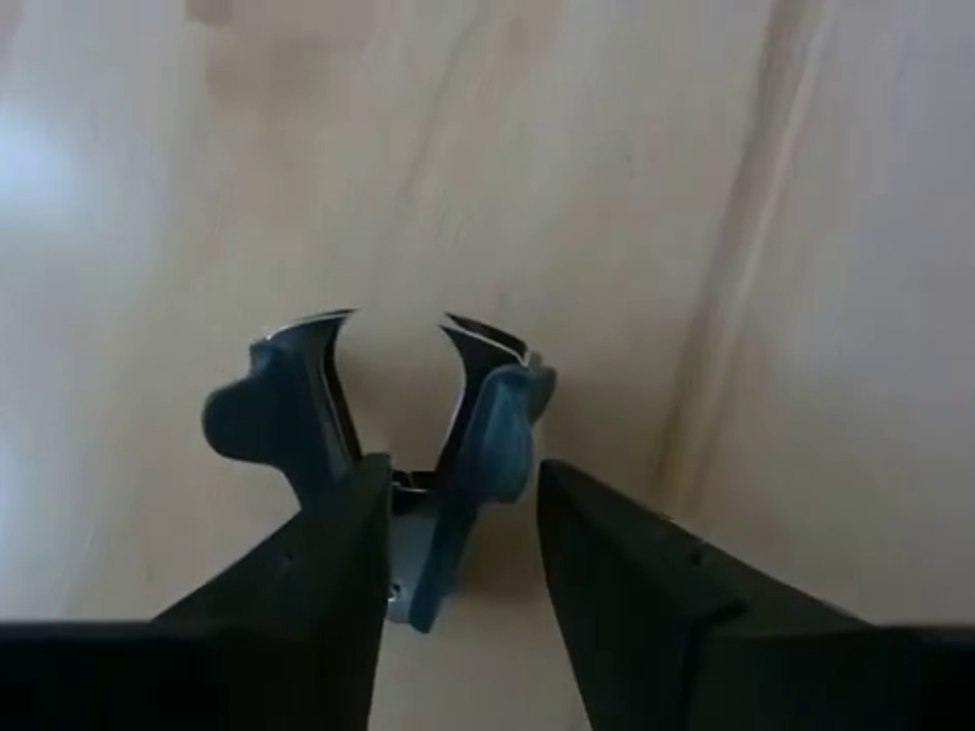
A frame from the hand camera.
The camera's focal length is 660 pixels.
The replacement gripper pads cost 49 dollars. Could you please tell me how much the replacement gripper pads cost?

The replacement gripper pads cost 49 dollars.

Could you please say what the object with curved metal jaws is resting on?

It is resting on a light wooden surface.

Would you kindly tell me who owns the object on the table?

I'm sorry, but I can't tell who owns it from the photo.

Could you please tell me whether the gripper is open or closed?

The gripper is open, with a gap between its two fingers.

